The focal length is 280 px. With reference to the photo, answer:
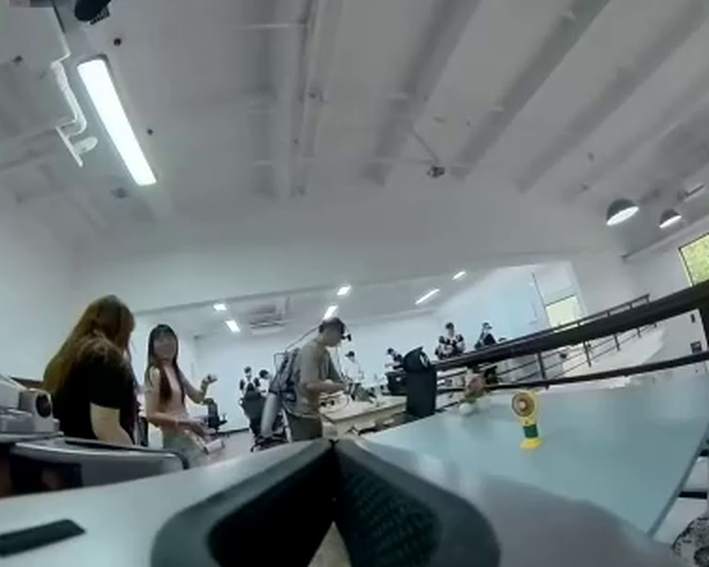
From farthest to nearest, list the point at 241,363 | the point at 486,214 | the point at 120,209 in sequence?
the point at 241,363 > the point at 486,214 > the point at 120,209

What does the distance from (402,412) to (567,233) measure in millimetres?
4442

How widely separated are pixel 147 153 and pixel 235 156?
1140mm

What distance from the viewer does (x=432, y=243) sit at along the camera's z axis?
3669 millimetres

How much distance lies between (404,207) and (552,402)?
3.140 metres

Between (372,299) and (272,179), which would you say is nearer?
(272,179)

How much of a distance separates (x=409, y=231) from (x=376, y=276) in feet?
2.614

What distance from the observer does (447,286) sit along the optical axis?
5.008 m

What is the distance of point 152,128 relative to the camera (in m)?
2.027

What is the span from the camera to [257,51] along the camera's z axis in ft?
5.734

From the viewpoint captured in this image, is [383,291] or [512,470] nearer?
[512,470]

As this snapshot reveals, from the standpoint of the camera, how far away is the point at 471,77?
8.059ft

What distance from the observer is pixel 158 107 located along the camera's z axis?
6.152 ft

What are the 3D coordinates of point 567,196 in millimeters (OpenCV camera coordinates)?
(3861, -1599, 4395)

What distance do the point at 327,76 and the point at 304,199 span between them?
5.366ft

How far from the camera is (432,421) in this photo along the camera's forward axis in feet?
4.101

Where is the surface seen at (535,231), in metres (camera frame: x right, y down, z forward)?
(2.936, -0.850, 4.164)

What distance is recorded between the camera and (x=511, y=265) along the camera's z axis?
4.078 m

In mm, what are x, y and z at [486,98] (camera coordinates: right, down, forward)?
(1502, -2084, 2745)

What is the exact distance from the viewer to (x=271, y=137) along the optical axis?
101.71 inches

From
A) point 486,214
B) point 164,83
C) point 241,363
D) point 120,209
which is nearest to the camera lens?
point 164,83

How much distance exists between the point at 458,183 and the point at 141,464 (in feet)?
15.017

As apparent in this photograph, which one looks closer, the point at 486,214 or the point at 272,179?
the point at 272,179
